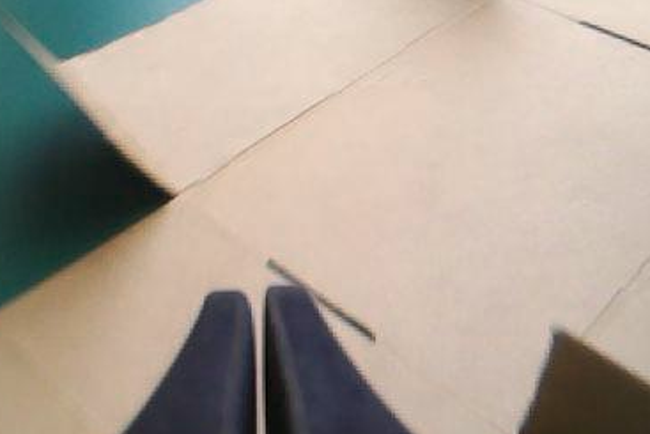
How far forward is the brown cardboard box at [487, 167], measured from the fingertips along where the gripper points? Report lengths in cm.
30.6cm.
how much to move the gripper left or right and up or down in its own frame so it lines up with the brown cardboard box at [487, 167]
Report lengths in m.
0.122m right and 0.107m down.
